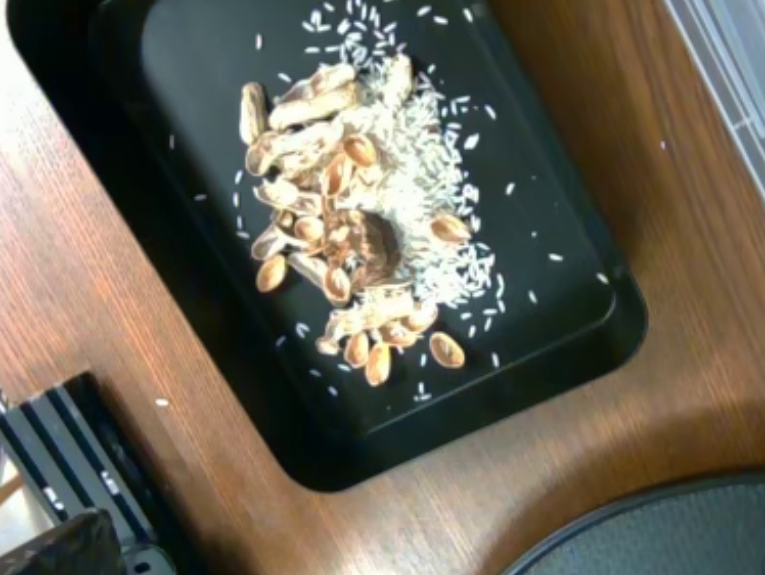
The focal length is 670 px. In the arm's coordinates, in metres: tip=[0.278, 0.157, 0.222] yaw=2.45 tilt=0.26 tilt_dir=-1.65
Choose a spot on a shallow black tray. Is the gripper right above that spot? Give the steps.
Shallow black tray: at (142, 13)
Where the gripper would land: (521, 264)
Offset right in the image ~ -0.183 m
Offset up in the image ~ 0.115 m
Image right, in the arm's axes = (cos(yaw), sin(yaw)) = (cos(2.45), sin(2.45)) = (-0.770, 0.638)
Image up, in the arm's axes = (-sin(yaw), cos(yaw)) = (-0.638, -0.770)
Move = offset right * image right + offset up * image up = -0.183 * (-0.770, 0.638) + 0.115 * (-0.638, -0.770) = (0.068, -0.205) m
Target = tip + move = (0.278, 0.157) + (0.068, -0.205) = (0.346, -0.048) m
Distance to move = sqrt(0.068**2 + (-0.205)**2) = 0.216 m
Lined up (within 0.02 m)? 0.216 >= 0.02, so no
